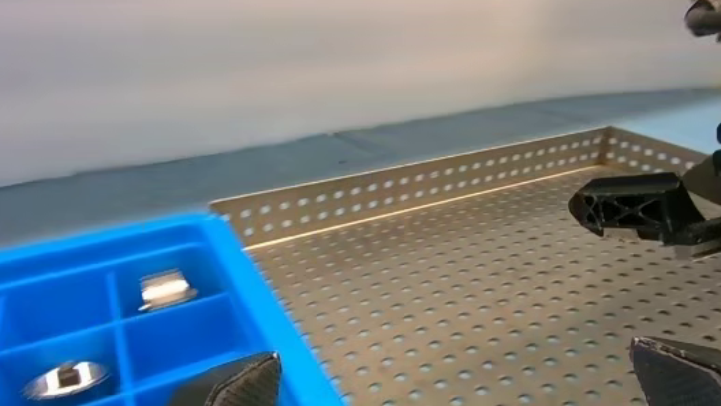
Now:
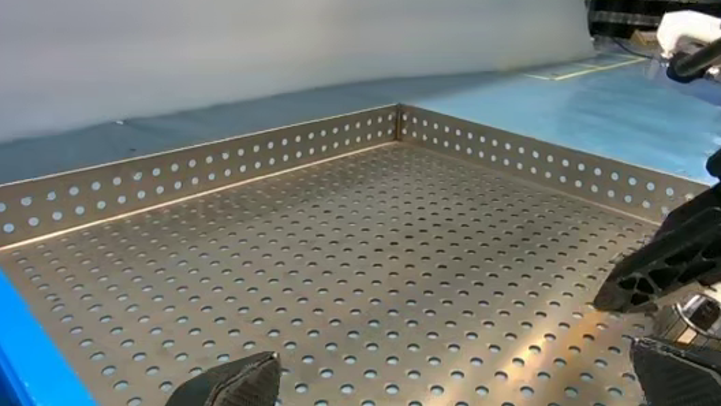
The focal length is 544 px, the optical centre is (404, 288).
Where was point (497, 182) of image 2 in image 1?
hidden
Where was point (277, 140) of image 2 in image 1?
[483, 161]
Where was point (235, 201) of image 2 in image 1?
[440, 220]
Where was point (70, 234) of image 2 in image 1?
[295, 241]
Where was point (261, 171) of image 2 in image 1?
[464, 191]
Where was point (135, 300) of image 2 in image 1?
[353, 310]
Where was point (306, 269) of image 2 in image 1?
[512, 297]
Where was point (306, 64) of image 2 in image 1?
[506, 82]
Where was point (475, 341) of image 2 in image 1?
hidden
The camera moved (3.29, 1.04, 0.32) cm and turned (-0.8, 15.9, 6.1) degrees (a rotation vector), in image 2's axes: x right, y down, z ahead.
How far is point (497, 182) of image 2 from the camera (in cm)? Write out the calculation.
Same point in image 1: hidden, so can't triangulate
Estimated depth ≈ 46.7 cm
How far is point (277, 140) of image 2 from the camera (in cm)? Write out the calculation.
Same point in image 1: (483, 161)
Lens distortion: small
With the camera's turn undone = (483, 161) rotated by (0.8, -15.9, -6.1) degrees = (317, 153)
Parallax in x = 317 - 277 = 40 px
Pixels from centre = 317 - 404 = -87 px
Depth = (focal length * move right - pixels from centre * move ahead) / parallax = (544 * 3.29 - (-87) * 0.32) / 40 = (1789.76 - (-27.84)) / 40 = 1817.6 / 40 = 45.4 cm
